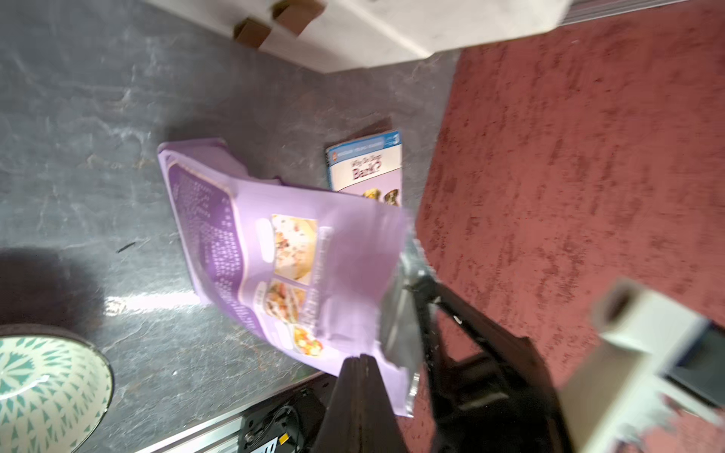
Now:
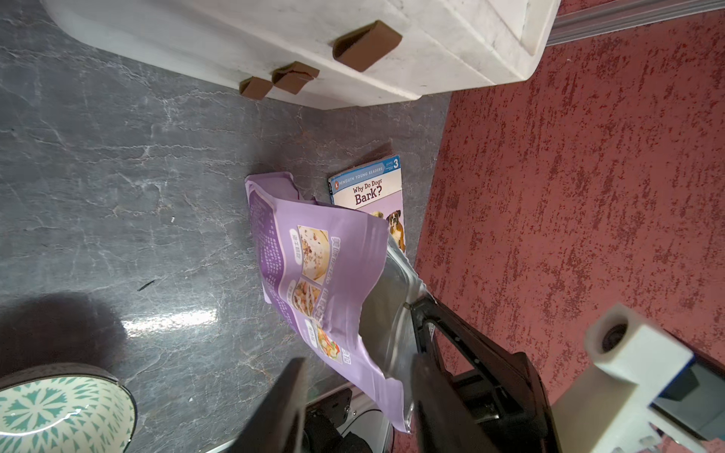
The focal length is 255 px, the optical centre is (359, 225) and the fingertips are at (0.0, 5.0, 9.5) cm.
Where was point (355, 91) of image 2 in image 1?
[362, 41]
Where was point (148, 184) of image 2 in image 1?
[128, 134]
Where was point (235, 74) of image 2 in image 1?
[230, 13]
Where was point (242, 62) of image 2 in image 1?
out of view
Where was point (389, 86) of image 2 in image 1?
[400, 35]
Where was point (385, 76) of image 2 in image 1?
[397, 18]
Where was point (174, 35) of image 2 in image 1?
out of view
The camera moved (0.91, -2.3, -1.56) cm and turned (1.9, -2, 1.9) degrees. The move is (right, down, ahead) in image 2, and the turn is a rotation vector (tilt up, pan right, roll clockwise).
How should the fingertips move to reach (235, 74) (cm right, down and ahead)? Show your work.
In image 1: (230, 13)
Lens distortion: small
Corrected for the turn = (230, 13) rotated by (-1.9, 2, -1.9) degrees = (238, 34)
Shift in y = 34 - 74 = -40 px
Pixels from centre = 34 - 225 = -191 px
Depth = (focal length × move down - pixels from centre × move ahead) / shift = (255 × (-2.3) - (-191) × (-1.56)) / (-40) = (-586.5 - 297.96) / (-40) = -884.46 / (-40) = 22.1 cm
Right of the camera ≈ -10.8 cm
Down from the camera ≈ -12.2 cm
From the fingertips = (right, down, depth) - fingertips = (-10.8, -12.2, 22.1) - (0.0, 5.0, 9.5) = (-10.8, -17.2, 12.6) cm
If I closed now, would that point be between the fingertips? no
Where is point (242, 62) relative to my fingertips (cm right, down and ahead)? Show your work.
In image 1: out of view, so can't triangulate
Depth ≈ 19.5 cm
Right of the camera ≈ -9.0 cm
Down from the camera ≈ -11.7 cm
From the fingertips = (right, down, depth) - fingertips = (-9.0, -11.7, 19.5) - (0.0, 5.0, 9.5) = (-9.0, -16.7, 10.0) cm
If I closed now, would that point be between the fingertips? no
